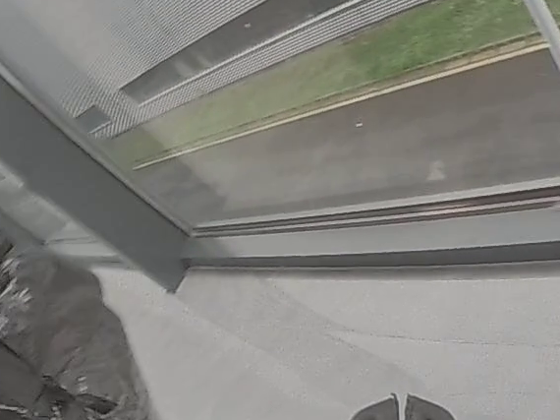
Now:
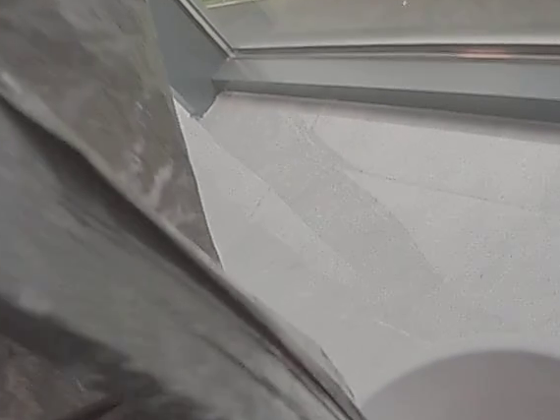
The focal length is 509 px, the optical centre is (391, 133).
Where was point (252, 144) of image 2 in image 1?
[222, 312]
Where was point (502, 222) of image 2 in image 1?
[418, 351]
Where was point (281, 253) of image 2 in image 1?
[257, 402]
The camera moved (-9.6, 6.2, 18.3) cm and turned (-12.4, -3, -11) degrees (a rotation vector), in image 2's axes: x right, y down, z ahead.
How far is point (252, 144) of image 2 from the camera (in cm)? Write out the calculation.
In image 1: (222, 312)
Lens distortion: too large to triangulate
Estimated depth ~ 92.5 cm
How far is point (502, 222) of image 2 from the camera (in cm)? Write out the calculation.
In image 1: (418, 351)
Lens distortion: too large to triangulate
Estimated depth ~ 57.1 cm
